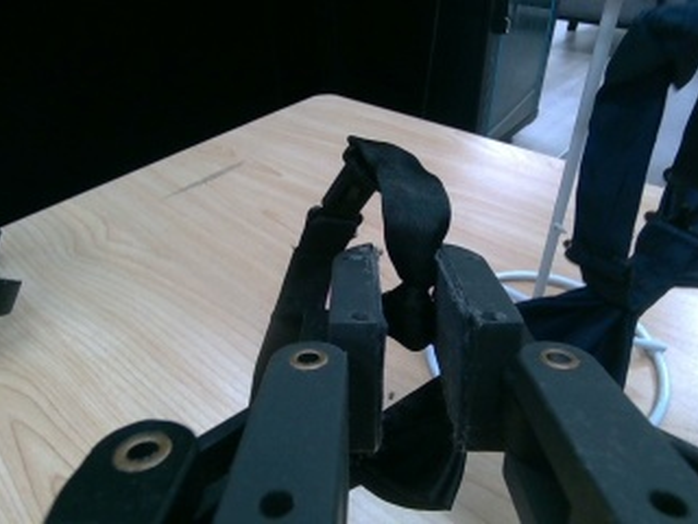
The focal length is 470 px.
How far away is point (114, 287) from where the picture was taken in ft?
1.130

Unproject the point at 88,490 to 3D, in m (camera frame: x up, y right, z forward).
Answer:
(-0.025, -0.028, 0.052)

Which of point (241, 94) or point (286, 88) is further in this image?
point (286, 88)

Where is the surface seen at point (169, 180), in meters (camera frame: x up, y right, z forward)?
(0.079, -0.173, 0.463)

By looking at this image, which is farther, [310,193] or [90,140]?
[90,140]

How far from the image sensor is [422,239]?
0.315 ft

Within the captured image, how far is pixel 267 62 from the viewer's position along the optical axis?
1318 millimetres

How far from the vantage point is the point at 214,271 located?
35.1 centimetres

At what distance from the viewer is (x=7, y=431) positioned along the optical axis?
0.841 ft

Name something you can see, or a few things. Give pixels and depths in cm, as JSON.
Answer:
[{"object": "dark cloth", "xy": [672, 208], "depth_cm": 15.3}]

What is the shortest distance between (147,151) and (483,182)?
2.979 ft

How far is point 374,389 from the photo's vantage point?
79 millimetres

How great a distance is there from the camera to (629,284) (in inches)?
5.86

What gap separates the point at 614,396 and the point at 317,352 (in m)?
0.042

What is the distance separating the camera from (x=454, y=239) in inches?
14.51

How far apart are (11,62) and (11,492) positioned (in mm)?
870

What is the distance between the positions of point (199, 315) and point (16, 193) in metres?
0.816

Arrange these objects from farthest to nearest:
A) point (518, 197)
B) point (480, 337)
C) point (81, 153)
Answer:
point (81, 153) > point (518, 197) > point (480, 337)
